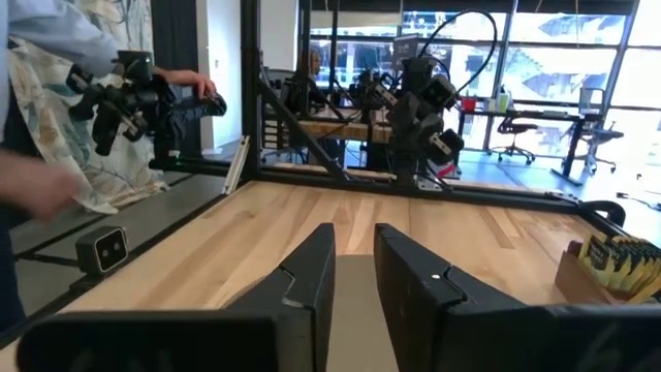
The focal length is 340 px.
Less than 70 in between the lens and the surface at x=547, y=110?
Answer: No.
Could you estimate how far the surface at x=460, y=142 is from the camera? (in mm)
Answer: 577 mm or so.
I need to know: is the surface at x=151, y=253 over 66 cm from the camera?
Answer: No.
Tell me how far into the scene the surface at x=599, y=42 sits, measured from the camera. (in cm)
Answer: 375.2 cm, roughly.
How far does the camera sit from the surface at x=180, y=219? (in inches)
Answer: It's 22.8 in away.
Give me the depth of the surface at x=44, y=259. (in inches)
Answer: It's roughly 76.4 in from the lens.
